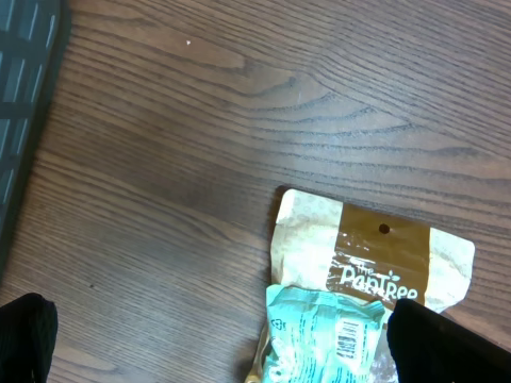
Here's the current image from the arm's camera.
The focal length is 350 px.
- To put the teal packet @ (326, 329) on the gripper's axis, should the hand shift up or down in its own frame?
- down
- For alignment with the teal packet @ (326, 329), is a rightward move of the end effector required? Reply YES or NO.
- YES
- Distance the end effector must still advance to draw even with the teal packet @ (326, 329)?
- around 10.0 cm
